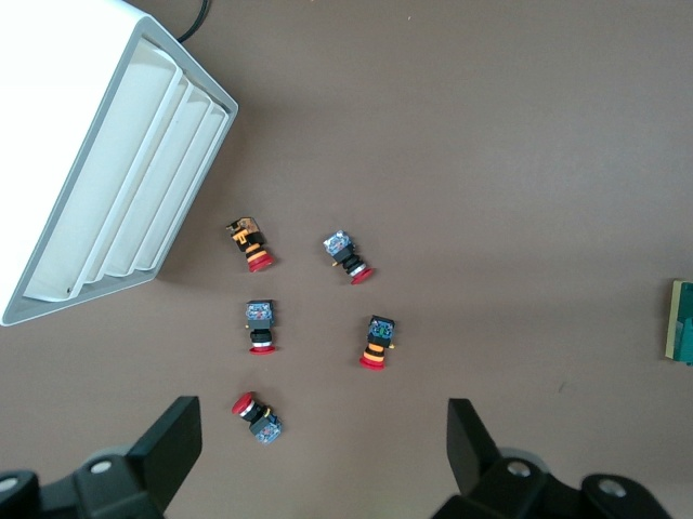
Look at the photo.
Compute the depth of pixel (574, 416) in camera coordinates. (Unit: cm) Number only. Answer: 65.8
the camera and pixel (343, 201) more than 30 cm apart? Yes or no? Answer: Yes
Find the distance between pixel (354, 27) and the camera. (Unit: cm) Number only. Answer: 58.8
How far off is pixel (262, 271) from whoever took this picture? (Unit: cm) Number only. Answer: 62.5
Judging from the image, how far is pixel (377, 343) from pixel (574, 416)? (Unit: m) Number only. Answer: 0.344
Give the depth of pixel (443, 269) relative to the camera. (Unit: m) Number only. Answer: 0.629
